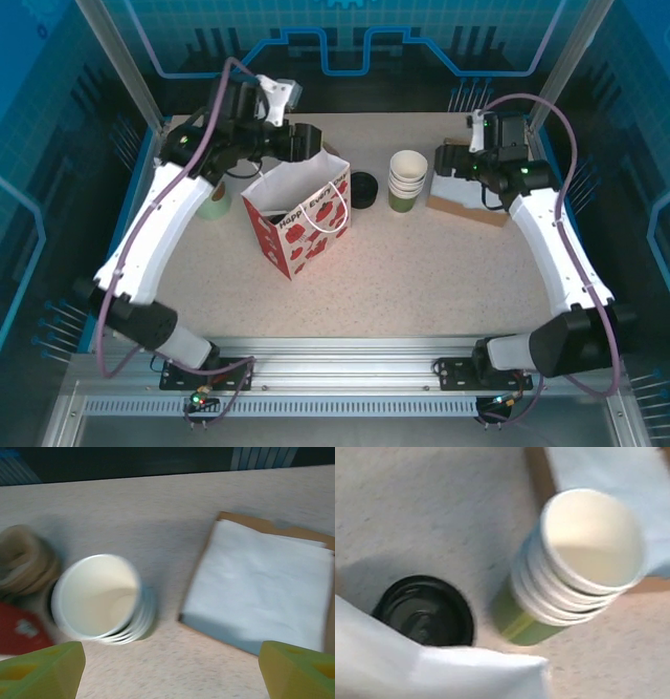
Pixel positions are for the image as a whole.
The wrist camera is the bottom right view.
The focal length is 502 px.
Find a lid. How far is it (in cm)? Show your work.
Position in the image: (422, 613)
Opposite edges: (388, 588), (473, 635)
Size in the image = sqrt((473 - 388)**2 + (635 - 588)**2) = 97 px
Actual size ~ 8.5 cm
Distance from the camera = focal length * actual size / size in the image = 502 * 8.5 / 97 = 44.0 cm
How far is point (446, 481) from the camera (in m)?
0.575
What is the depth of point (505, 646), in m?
0.506
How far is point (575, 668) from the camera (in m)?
0.523
